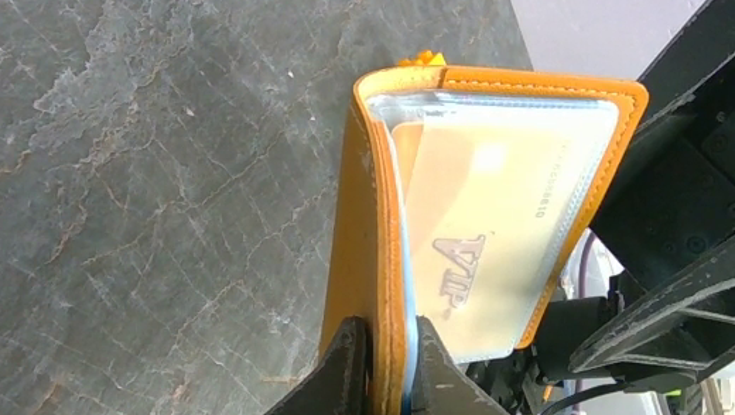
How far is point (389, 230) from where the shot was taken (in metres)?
0.112

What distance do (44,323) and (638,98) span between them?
0.595 ft

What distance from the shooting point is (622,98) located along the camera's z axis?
0.157m

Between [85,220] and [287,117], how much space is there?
11.9 cm

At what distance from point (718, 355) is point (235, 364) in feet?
0.593

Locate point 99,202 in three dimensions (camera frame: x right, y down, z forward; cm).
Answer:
(-8.9, -0.1, 20.9)

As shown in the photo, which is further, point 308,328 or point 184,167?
point 308,328

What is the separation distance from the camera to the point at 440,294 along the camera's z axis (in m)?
0.177

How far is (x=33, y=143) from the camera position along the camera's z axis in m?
0.195

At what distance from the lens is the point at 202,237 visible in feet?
0.793

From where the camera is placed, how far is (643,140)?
0.649 ft

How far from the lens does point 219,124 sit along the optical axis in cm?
26.1

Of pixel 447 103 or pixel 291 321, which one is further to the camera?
pixel 291 321

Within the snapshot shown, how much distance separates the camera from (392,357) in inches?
4.04

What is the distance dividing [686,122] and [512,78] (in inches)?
3.63

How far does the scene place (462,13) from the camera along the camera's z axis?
0.514 metres

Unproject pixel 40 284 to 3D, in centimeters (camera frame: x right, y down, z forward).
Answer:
(-9.9, 2.3, 18.7)

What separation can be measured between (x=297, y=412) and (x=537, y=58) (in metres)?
0.642

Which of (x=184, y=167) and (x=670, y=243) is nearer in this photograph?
(x=670, y=243)

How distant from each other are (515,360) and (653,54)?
1.237 feet

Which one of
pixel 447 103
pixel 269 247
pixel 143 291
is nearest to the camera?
pixel 447 103

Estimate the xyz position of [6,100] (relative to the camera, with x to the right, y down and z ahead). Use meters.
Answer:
(-0.109, -0.032, 0.191)

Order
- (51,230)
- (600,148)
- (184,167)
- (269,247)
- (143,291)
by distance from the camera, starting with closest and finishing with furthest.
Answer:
(600,148) → (51,230) → (143,291) → (184,167) → (269,247)
